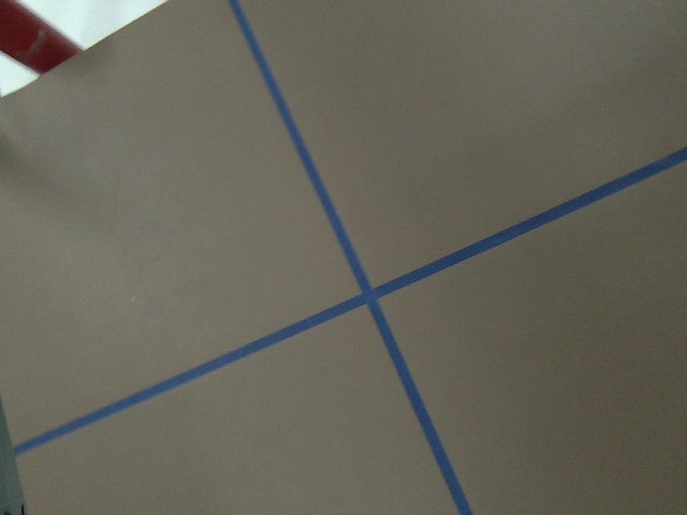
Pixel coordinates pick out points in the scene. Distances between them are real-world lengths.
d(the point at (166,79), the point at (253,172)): 15.4 cm
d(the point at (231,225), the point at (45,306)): 22.1 cm
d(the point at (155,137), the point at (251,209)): 14.2 cm
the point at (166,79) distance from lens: 53.5 cm
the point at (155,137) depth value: 52.6 cm
